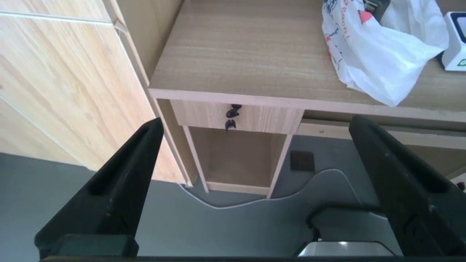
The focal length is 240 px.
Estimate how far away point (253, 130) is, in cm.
57.5
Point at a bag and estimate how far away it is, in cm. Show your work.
Pixel: (382, 44)
Edges: (330, 53), (439, 53)
Span in the image = 439 - 330 = 109 px
Real span ≈ 17.6 cm
Distance from the camera = focal length · real span / span in the image = 240 · 17.6 / 109 = 38.8 cm
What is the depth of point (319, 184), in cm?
108.4
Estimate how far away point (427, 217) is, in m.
0.077
